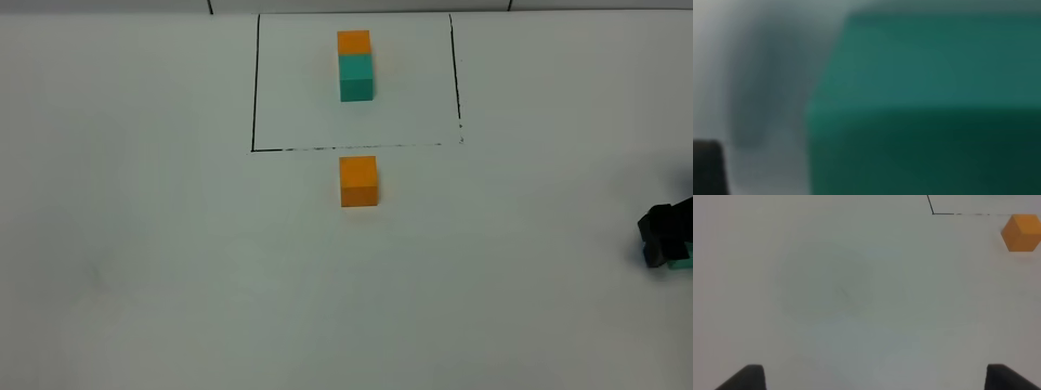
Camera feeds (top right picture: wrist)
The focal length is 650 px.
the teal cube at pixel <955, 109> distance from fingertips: 37 mm
